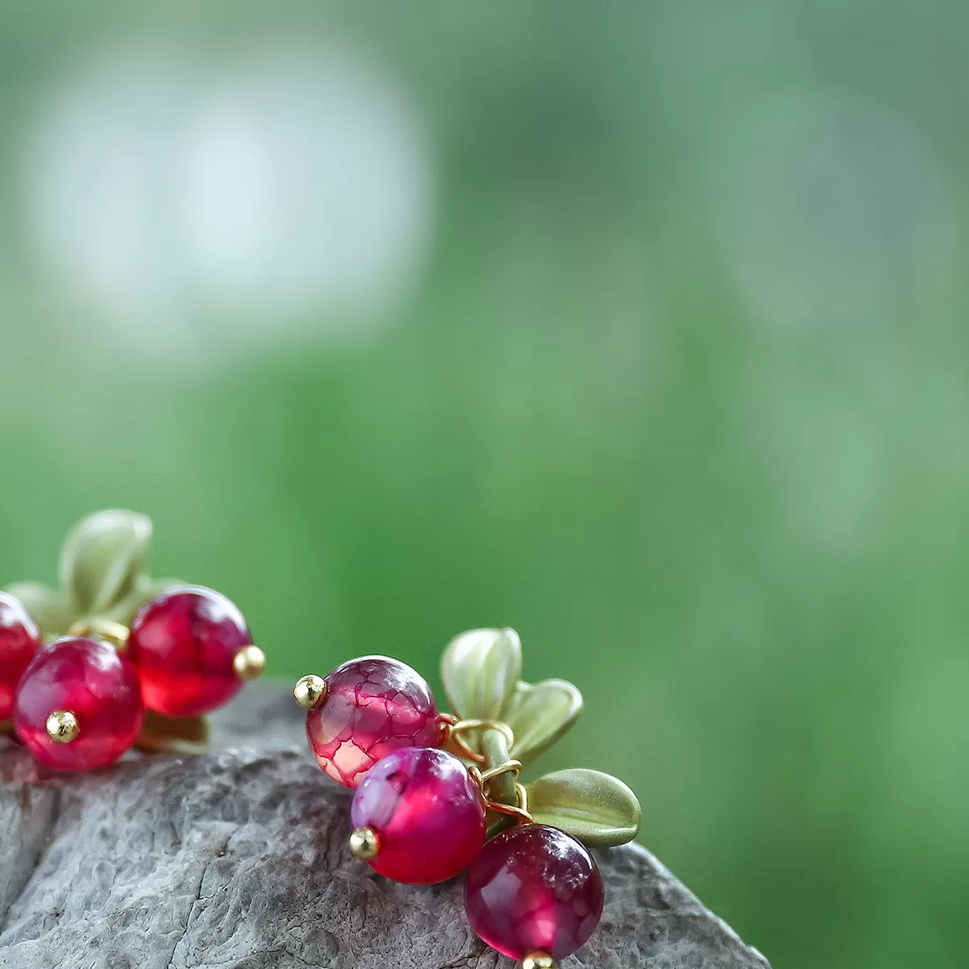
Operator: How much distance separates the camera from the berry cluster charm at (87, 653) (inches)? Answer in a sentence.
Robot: Its depth is about 5.3 inches.
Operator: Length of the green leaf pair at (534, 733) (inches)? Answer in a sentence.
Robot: I make the green leaf pair at (534, 733) about 0.6 inches.
